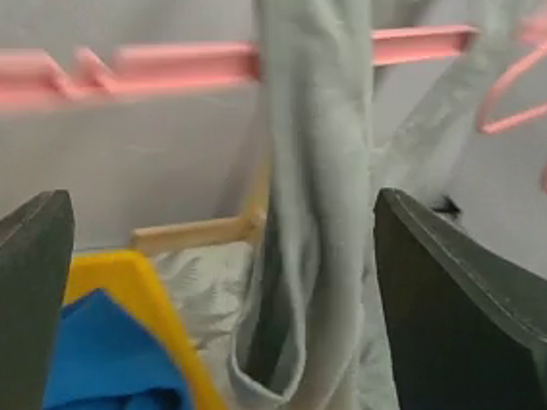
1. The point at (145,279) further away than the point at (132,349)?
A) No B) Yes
B) Yes
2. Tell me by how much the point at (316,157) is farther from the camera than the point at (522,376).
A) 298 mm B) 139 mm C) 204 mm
C) 204 mm
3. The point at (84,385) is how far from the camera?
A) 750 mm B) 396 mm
B) 396 mm
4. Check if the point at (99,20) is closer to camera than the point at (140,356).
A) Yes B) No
B) No
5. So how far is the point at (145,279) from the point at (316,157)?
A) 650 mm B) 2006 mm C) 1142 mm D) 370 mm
D) 370 mm
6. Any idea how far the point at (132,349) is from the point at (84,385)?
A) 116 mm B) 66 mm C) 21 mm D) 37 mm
D) 37 mm
